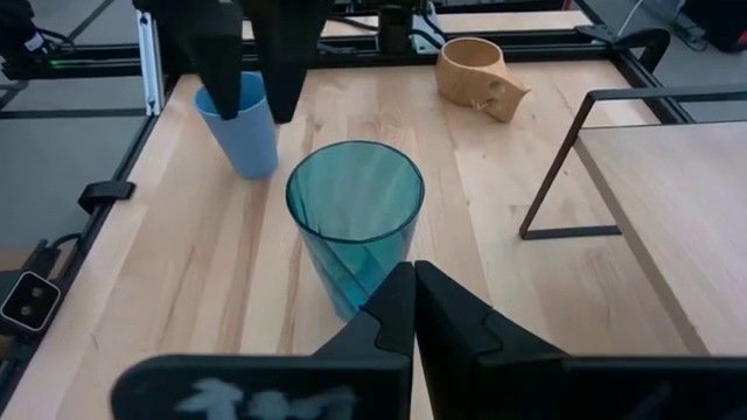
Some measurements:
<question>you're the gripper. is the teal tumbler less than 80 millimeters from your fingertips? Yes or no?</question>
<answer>no</answer>
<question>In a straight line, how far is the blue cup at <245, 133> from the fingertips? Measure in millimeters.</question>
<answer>The gap is 344 millimeters.</answer>
